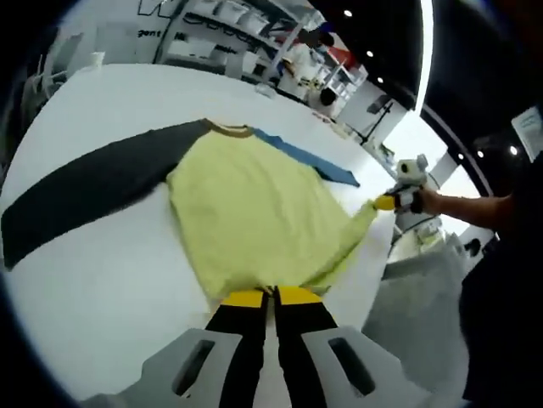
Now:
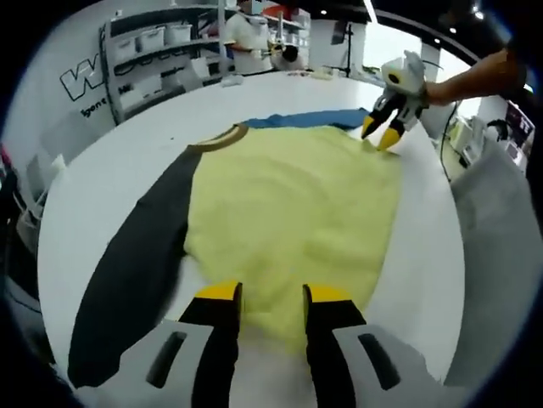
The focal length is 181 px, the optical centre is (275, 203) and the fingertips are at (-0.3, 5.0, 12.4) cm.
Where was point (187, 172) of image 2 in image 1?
[194, 134]
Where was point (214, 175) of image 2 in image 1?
[211, 148]
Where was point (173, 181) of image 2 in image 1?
[182, 134]
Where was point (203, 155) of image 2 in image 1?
[210, 131]
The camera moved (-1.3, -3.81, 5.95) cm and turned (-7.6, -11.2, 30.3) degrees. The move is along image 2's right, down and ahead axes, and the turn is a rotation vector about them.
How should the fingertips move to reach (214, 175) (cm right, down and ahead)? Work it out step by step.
In image 1: (211, 148)
Lens distortion: small
Corrected for the turn = (211, 148) rotated by (7.6, 11.2, -30.3) degrees = (221, 157)
Shift in y = 157 - 175 = -18 px
Pixels from centre = 157 - 203 = -46 px
Depth = (focal length * move down - pixels from centre * move ahead) / shift = (181 * (-3.81) - (-46) * 5.95) / (-18) = (-689.61 - (-273.7)) / (-18) = -415.91 / (-18) = 23.1 cm
Right of the camera ~ -8.2 cm
Down from the camera ~ -3.8 cm
Offset = (right, down, depth) - fingertips = (-8.2, -3.8, 23.1) - (-0.3, 5.0, 12.4) = (-7.9, -8.8, 10.7) cm
Is that point where the fingertips would close? no
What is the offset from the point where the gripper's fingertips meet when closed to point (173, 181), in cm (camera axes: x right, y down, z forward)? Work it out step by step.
In image 1: (182, 134)
Lens distortion: too large to triangulate
Estimated depth ~ 22.9 cm
Right of the camera ~ -14.6 cm
Down from the camera ~ -3.2 cm
Offset = (right, down, depth) - fingertips = (-14.6, -3.2, 22.9) - (-0.3, 5.0, 12.4) = (-14.3, -8.2, 10.5) cm
Is that point where the fingertips would close? no
